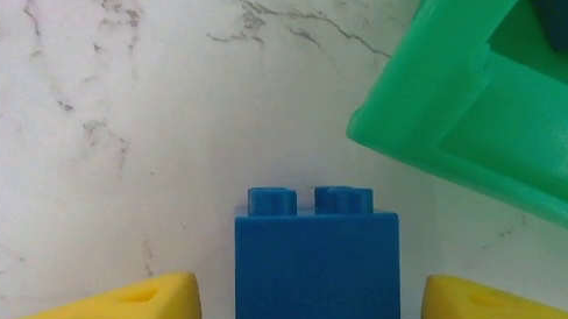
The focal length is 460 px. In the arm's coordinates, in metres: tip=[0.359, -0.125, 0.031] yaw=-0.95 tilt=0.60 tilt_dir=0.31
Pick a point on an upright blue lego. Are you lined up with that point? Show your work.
Upright blue lego: pixel (317, 318)
Where the gripper would land if lowered straight down: (311, 297)
Error right in the picture ~ -0.001 m
Error up in the picture ~ -0.001 m
Picture right, in the arm's axes = (cos(yaw), sin(yaw)) = (cos(-0.95), sin(-0.95)) = (0.582, -0.813)
Picture up, in the arm's axes = (-sin(yaw), cos(yaw)) = (0.813, 0.582)
Move = error right * picture right + error up * picture up = -0.001 * (0.582, -0.813) + (-0.001) * (0.813, 0.582) = (-0.001, 0.000) m
New position = tip + move = (0.359, -0.125) + (-0.001, 0.000) = (0.358, -0.125) m
Distance to move = sqrt((-0.001)**2 + 0.000**2) = 0.001 m
Lined up (within 0.02 m)? 0.001 < 0.02, so yes
